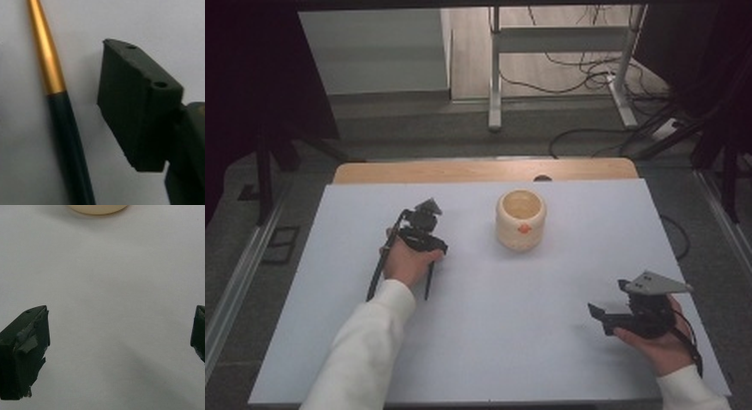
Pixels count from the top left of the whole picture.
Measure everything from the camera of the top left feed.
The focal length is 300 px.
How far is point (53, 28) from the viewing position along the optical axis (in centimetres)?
10.6

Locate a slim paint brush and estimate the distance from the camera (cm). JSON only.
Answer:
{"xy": [63, 113], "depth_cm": 10.4}

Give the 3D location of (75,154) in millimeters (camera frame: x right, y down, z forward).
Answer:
(-9, 18, 106)

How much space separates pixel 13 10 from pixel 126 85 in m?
0.05

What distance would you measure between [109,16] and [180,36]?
27 millimetres

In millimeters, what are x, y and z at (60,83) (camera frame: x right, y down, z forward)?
(-14, -7, 104)

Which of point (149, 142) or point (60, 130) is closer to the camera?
point (149, 142)

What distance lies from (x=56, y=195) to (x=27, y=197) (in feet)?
0.03

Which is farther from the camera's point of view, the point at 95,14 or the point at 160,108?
the point at 95,14

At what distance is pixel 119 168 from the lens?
114 mm

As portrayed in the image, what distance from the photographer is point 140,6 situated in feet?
0.38

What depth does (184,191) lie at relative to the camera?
7.4cm

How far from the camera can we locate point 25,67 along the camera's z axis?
0.10 meters

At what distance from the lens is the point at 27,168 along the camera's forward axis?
0.10 metres

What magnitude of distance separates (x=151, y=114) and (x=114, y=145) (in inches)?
1.58

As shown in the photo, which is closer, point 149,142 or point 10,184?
point 149,142

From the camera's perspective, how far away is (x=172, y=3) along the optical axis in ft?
0.39

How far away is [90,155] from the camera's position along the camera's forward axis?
0.364ft
